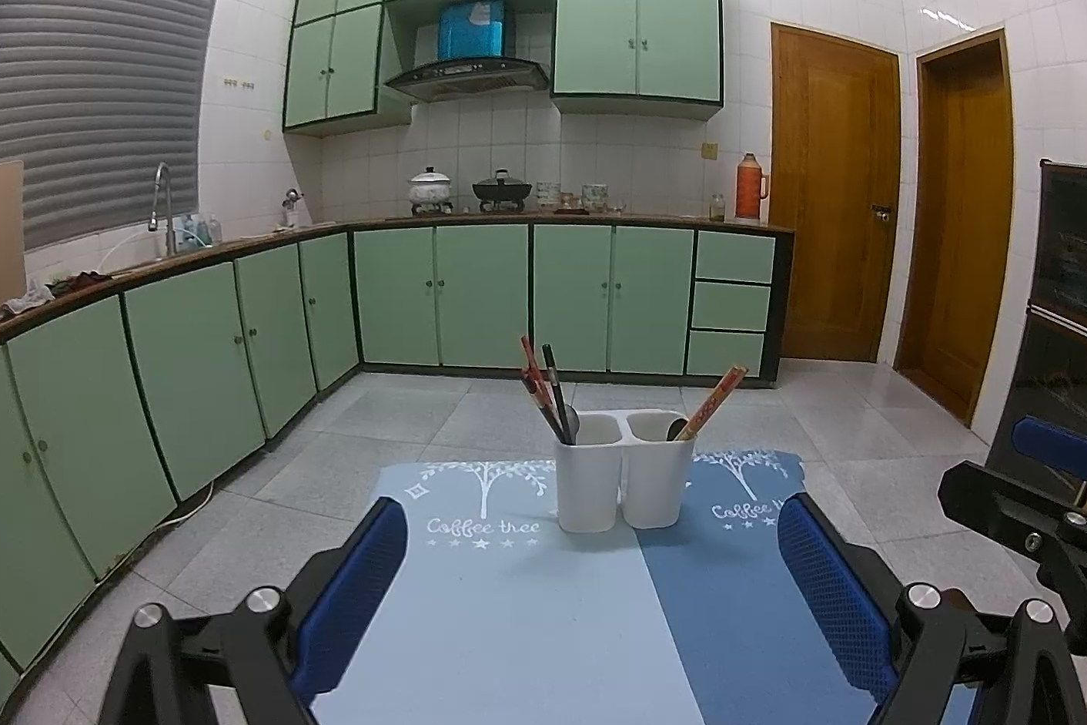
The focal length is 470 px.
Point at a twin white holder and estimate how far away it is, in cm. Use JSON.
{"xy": [620, 457], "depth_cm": 48.4}
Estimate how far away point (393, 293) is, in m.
2.188
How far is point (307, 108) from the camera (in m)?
1.948
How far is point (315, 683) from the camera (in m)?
0.062
